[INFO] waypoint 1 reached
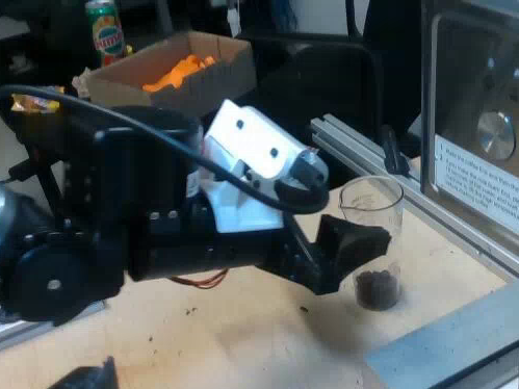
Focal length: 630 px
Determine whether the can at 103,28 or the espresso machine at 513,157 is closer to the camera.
the espresso machine
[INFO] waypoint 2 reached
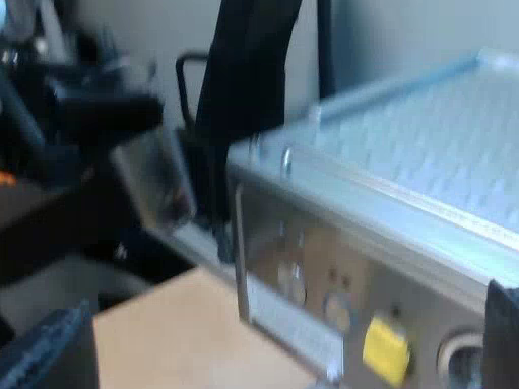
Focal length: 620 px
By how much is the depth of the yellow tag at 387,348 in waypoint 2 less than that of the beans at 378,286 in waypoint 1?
12.1 inches
